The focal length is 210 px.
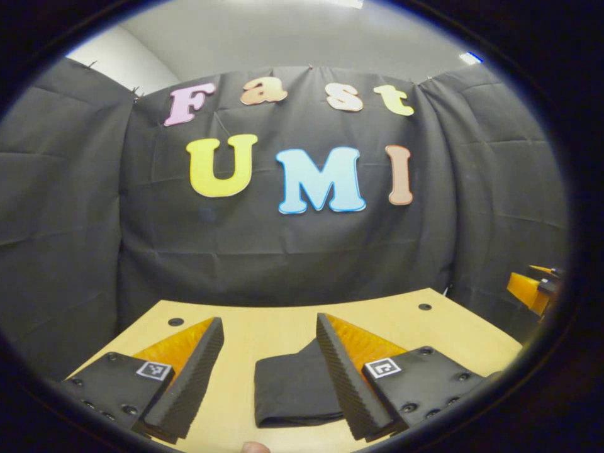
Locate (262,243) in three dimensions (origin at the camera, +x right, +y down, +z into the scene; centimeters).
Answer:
(-15.8, 8.0, 79.7)

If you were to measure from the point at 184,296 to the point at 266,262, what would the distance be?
19.01 inches

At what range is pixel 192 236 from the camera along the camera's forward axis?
2.609 ft

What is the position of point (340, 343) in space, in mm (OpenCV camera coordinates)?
(25, 74, 95)

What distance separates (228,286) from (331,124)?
93.9 centimetres

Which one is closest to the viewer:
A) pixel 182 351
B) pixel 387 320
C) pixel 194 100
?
pixel 182 351

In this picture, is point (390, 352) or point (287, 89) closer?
point (390, 352)

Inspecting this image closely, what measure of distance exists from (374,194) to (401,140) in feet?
1.15

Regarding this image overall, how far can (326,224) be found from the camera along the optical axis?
781 millimetres

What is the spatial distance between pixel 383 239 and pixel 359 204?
187mm

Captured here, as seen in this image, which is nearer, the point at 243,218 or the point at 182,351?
the point at 182,351

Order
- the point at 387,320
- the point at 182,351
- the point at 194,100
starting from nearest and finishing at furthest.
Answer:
1. the point at 182,351
2. the point at 387,320
3. the point at 194,100

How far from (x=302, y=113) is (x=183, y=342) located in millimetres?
968

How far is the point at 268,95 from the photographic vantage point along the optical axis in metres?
0.79

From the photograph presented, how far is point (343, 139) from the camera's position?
0.79 m

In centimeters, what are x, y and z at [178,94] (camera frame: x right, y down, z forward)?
(-63.9, -86.4, 73.8)

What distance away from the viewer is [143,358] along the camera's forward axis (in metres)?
0.06

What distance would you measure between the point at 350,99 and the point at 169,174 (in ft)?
3.20

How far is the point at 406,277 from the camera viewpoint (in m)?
0.77

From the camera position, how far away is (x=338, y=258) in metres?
0.78

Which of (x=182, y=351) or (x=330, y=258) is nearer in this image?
(x=182, y=351)

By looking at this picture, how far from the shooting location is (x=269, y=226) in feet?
2.61

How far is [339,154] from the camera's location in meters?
0.78
